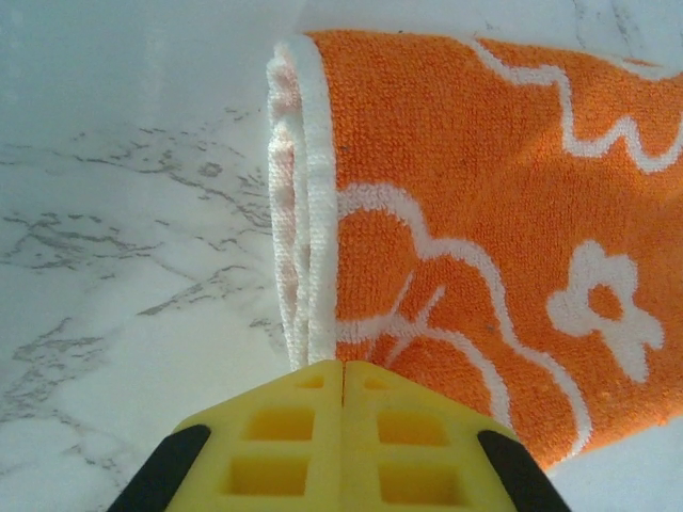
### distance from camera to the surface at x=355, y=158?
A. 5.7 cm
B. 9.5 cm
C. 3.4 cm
B. 9.5 cm

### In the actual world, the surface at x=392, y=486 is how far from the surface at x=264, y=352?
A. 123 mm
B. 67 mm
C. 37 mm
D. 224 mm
B. 67 mm

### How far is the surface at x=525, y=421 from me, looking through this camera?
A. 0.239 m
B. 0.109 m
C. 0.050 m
B. 0.109 m

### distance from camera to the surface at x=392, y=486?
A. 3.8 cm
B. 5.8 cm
B. 5.8 cm

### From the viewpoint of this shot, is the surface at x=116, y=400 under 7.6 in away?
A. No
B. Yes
B. Yes

